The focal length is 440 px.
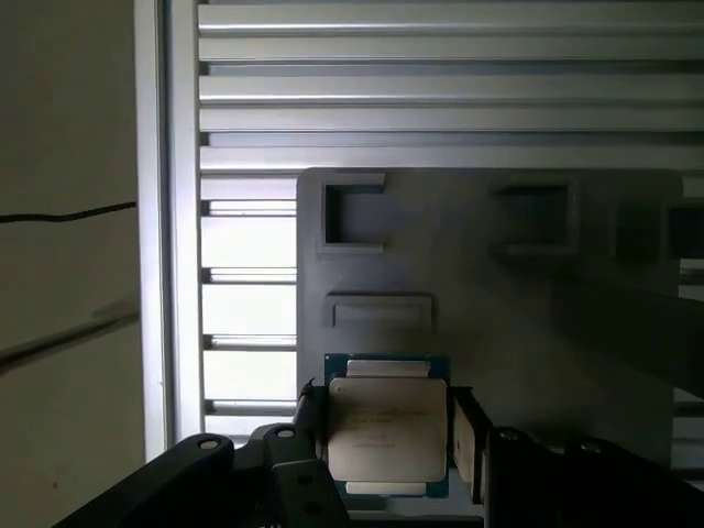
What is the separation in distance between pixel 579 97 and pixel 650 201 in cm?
7.4

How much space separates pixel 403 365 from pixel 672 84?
22.8 cm

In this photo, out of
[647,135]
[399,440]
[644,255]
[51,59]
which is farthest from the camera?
[51,59]

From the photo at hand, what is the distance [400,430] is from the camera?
0.152 m

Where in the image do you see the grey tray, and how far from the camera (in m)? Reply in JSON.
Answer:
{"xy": [495, 319], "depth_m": 0.247}

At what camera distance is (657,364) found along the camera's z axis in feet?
0.514

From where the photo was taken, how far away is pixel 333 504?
8.3 centimetres

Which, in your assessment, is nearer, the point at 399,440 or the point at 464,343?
the point at 399,440

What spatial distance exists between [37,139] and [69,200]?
17.3 centimetres

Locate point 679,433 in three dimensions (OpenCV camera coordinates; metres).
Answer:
(0.194, 0.098, 0.256)

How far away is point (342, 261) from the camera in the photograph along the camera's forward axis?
24.6cm

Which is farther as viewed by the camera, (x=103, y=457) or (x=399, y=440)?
(x=103, y=457)

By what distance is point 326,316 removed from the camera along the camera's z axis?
0.241m

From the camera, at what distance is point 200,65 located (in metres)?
0.248

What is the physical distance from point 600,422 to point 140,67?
1.100 ft

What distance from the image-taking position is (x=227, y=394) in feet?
0.851

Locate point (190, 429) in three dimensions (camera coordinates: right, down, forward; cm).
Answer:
(-9.8, 9.7, 26.1)

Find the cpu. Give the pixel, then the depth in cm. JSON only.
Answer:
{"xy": [388, 424], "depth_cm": 15.2}

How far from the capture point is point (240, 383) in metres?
0.259
